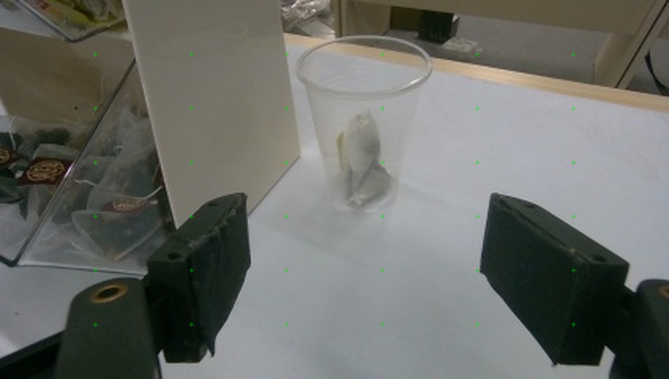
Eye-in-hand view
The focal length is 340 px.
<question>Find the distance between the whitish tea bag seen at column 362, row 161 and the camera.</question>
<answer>about 0.193 meters</answer>
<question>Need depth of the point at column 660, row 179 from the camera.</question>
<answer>about 0.241 meters</answer>
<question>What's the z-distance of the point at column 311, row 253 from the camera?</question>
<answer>about 0.208 meters</answer>
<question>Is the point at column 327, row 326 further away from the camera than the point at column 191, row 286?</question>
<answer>yes</answer>
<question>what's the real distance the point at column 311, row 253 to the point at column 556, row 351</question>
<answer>about 0.150 meters</answer>
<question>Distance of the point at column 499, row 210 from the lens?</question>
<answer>about 0.088 meters</answer>
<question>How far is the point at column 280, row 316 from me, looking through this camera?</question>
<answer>about 0.182 meters</answer>
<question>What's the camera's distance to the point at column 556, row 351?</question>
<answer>about 0.070 meters</answer>
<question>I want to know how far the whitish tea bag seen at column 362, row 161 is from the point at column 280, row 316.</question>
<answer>about 0.095 meters</answer>
